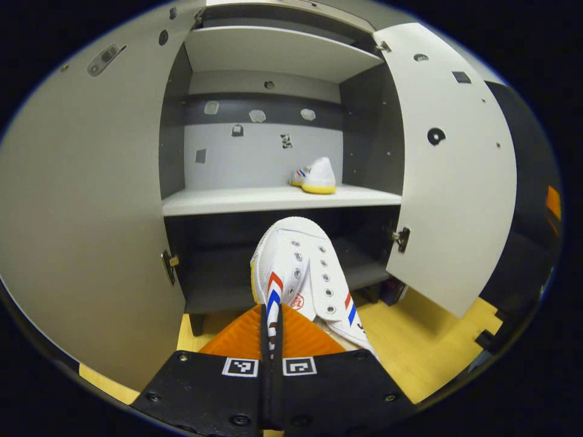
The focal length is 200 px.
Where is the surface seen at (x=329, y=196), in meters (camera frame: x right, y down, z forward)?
(0.066, -0.043, 0.331)

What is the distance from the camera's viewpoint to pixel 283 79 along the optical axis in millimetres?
443

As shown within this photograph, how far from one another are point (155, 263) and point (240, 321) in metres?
0.157

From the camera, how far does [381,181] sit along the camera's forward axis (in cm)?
44.3

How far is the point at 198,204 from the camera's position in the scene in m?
0.243

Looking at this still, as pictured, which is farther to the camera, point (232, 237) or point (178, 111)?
point (232, 237)

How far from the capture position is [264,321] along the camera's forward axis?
0.109 m

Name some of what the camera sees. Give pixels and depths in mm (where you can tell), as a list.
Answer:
- white shoe (305, 267)
- floor (429, 340)
- matching shoe (313, 176): 339 mm

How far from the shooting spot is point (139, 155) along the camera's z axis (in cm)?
14.7

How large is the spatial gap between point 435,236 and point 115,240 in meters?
0.457

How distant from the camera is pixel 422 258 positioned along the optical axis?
318mm

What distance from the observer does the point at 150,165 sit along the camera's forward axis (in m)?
0.177

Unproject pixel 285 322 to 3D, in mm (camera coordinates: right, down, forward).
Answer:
(-2, 77, 110)

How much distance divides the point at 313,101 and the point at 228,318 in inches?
28.28

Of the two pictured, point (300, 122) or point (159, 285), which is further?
point (300, 122)

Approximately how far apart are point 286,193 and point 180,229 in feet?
0.755

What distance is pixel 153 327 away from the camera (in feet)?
0.462
